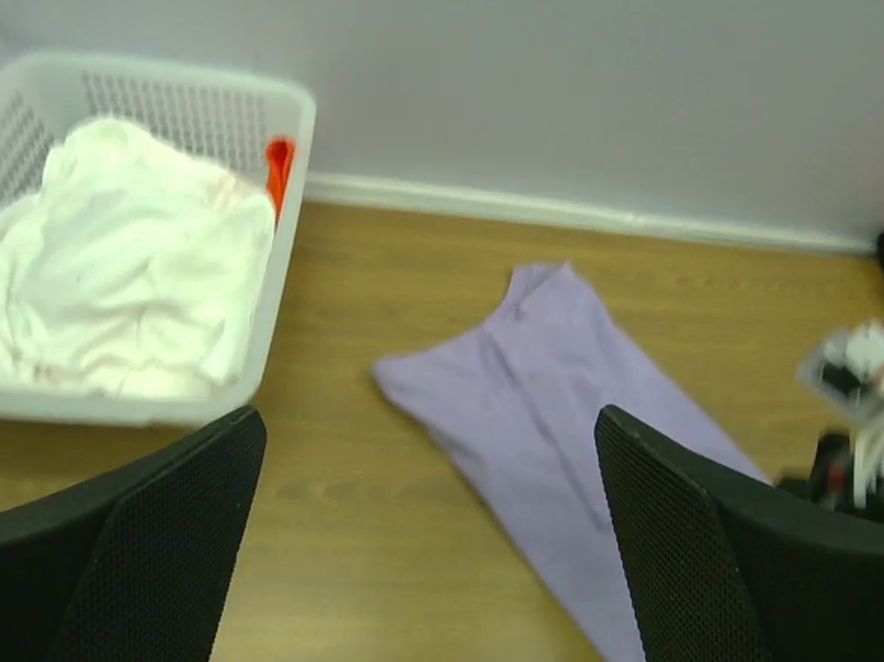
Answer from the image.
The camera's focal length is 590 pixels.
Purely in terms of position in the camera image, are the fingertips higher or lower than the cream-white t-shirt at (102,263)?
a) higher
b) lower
b

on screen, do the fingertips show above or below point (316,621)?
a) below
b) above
b

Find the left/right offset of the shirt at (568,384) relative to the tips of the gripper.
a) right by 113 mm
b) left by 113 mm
a

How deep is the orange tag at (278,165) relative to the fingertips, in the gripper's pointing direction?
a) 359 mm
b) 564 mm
a

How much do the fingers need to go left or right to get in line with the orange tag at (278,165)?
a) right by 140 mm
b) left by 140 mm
b

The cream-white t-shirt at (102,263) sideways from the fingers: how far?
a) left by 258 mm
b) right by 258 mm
a

